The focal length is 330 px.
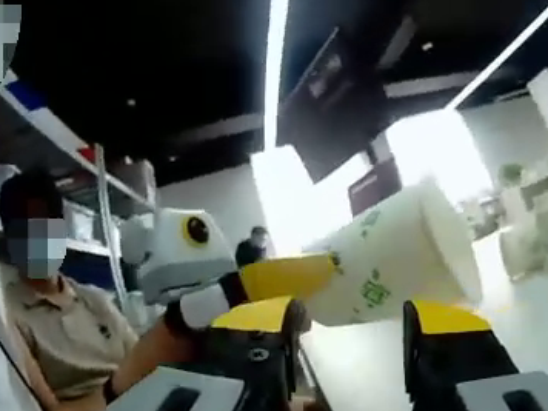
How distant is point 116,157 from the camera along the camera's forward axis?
4167 mm

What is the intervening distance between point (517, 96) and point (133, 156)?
253.95 inches

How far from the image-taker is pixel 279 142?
4994mm

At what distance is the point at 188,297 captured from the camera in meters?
0.20

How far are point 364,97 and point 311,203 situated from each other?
4100mm

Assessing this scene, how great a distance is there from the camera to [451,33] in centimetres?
309.0

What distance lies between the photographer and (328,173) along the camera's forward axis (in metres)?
1.30

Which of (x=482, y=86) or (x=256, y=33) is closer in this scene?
(x=256, y=33)

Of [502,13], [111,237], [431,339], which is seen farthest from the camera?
[502,13]

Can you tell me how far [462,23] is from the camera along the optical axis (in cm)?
291.9

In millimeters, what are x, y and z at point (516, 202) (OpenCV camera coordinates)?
(2766, 59, 3029)

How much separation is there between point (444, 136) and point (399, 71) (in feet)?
4.98

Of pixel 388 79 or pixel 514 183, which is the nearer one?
pixel 514 183

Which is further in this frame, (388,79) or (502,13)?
(388,79)

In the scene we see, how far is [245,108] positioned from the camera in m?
3.96

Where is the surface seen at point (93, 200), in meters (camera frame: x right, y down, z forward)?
(-1.547, 0.020, 2.474)

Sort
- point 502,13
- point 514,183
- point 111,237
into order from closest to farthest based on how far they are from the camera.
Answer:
point 111,237 → point 502,13 → point 514,183

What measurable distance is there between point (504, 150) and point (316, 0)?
156.83 inches

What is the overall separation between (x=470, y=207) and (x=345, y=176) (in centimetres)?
195.6

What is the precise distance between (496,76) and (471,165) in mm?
1563

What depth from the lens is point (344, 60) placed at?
956 mm

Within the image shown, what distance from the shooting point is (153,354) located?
0.22 metres

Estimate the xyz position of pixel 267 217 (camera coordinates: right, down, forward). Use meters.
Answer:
(-0.112, 0.195, 5.177)
